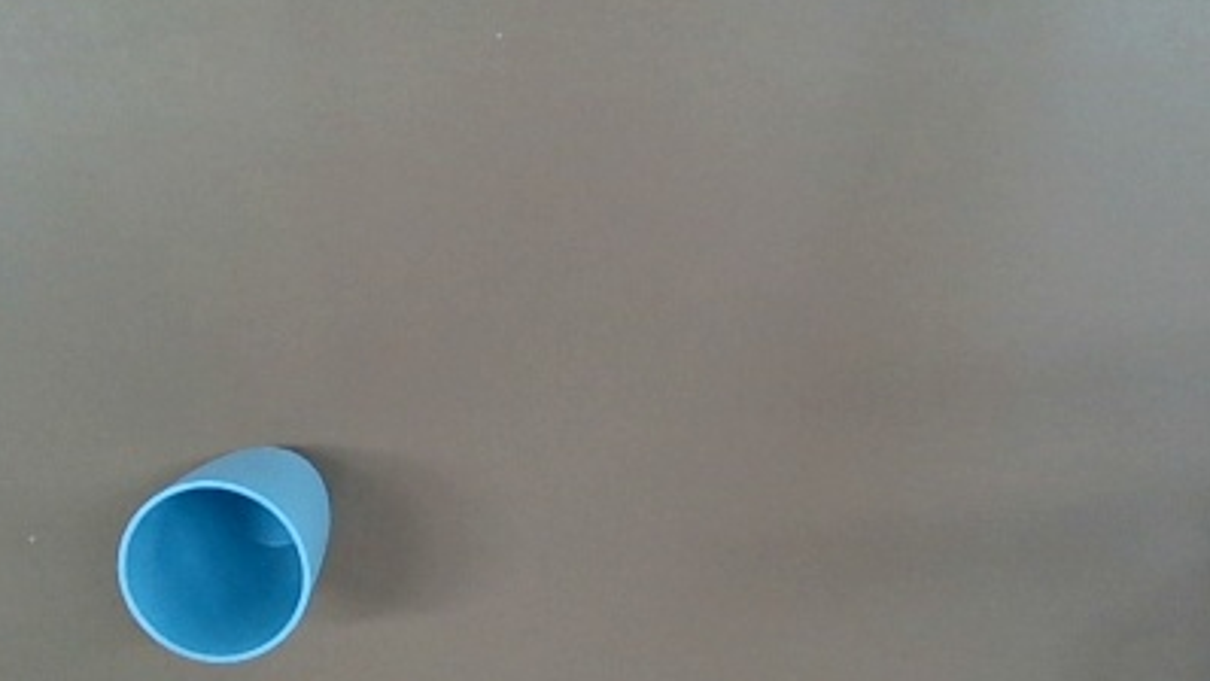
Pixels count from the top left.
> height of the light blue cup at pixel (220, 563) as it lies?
4.1 inches.
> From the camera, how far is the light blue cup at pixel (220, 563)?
21.3 inches.
